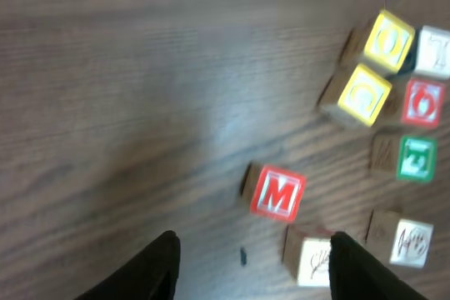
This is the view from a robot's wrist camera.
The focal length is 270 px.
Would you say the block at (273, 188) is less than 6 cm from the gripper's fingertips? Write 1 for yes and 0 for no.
0
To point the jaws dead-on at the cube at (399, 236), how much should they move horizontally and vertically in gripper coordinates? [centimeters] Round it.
To center the cube at (399, 236) on the tool axis, the gripper moves 10 cm to the right and 6 cm down.
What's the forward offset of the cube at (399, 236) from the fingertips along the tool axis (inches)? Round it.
3 in ahead.
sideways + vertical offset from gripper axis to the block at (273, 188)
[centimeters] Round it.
It's 1 cm to the right and 2 cm down.
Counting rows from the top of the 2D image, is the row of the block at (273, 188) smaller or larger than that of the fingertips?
The row number is smaller for the block at (273, 188).
